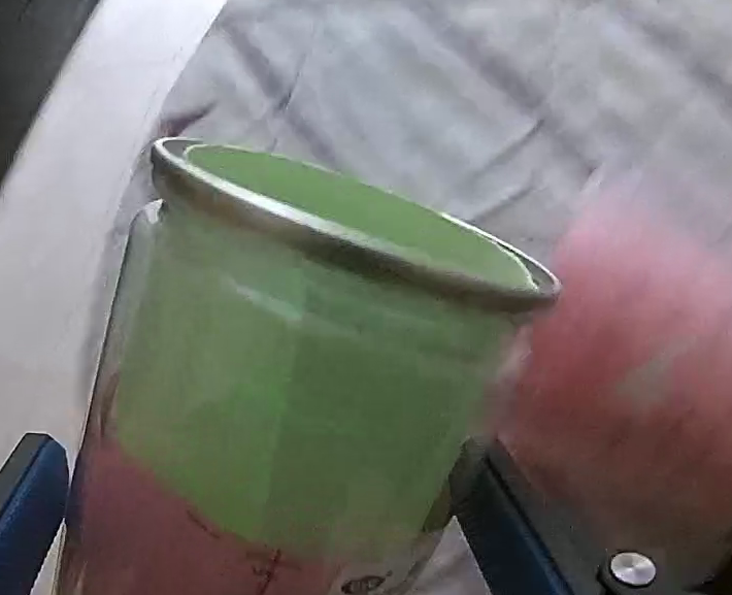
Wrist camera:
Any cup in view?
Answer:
yes
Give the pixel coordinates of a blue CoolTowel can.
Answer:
There isn't a blue CoolTowel can in this view.
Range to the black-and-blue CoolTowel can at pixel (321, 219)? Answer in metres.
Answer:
I can't tell, because I don't see any black-and-blue CoolTowel can.
